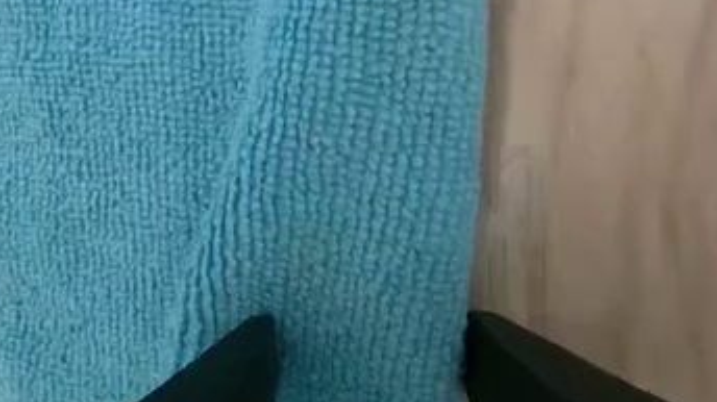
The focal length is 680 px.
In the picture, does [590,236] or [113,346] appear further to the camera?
[113,346]

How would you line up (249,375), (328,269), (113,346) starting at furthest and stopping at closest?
1. (113,346)
2. (328,269)
3. (249,375)

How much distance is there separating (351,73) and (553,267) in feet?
0.12

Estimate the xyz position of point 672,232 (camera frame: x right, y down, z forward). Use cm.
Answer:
(3.8, 0.4, 8.5)

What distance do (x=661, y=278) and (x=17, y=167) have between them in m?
0.11

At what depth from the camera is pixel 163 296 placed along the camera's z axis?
117 millimetres

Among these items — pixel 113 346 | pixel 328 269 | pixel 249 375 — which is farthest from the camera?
pixel 113 346

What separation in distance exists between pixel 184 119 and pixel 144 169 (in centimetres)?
1.2

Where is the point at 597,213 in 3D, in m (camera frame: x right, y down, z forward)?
(0.030, 0.002, 0.087)

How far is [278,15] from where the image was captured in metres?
0.10

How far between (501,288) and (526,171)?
0.053 ft

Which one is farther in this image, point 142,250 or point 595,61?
point 142,250

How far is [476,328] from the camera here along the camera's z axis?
3.87 inches

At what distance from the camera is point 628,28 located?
83 millimetres

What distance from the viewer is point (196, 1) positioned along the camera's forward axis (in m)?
0.11

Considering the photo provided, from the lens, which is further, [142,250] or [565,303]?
[142,250]

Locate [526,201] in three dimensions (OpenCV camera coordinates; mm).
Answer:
(22, 0, 90)

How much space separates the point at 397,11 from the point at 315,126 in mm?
19

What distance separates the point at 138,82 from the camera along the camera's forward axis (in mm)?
114

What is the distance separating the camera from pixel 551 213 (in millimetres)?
89

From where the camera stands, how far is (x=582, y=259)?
8.9 cm

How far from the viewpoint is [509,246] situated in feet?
0.30
